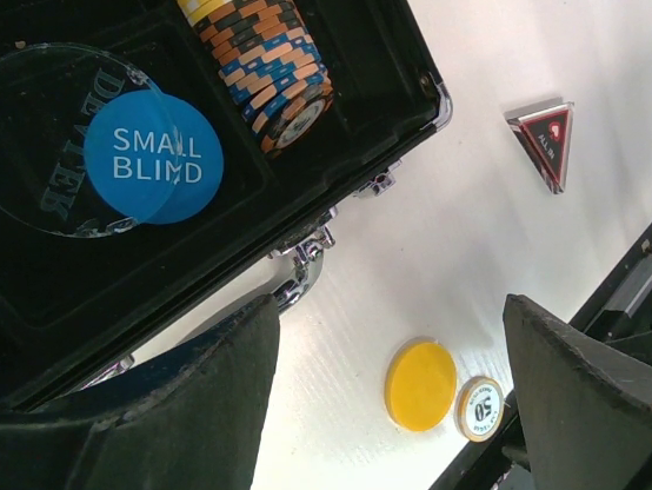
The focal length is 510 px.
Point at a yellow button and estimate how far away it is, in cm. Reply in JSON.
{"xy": [420, 389], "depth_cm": 28.4}
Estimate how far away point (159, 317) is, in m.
0.167
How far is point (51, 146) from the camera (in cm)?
16.1
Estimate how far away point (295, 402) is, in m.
0.240
